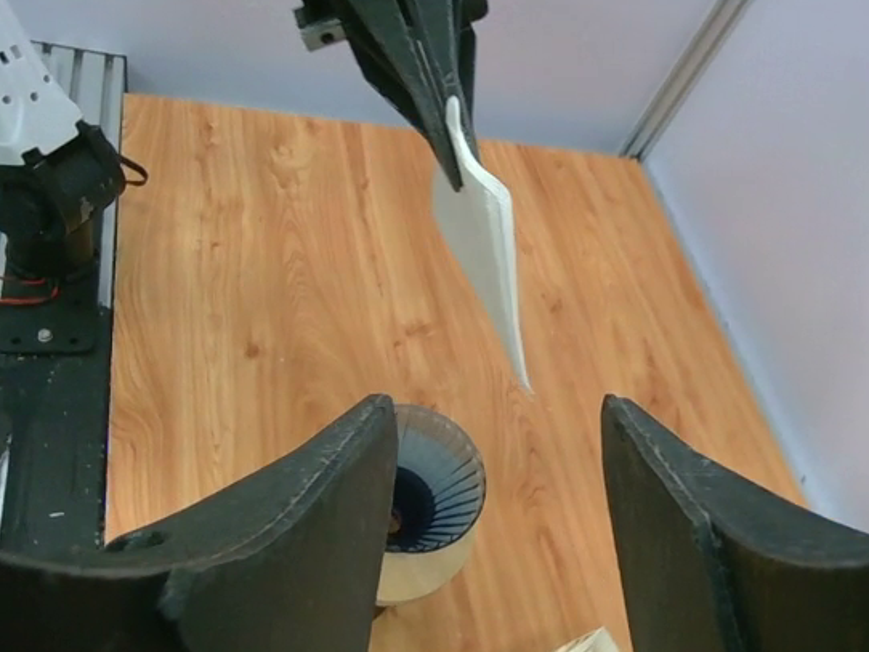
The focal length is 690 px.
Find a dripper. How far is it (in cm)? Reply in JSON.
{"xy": [436, 491], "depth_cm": 45.3}
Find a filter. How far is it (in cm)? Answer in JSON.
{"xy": [483, 234], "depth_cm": 26.2}
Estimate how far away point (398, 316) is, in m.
0.728
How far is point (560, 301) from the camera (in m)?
0.829
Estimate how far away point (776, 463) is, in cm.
81.0
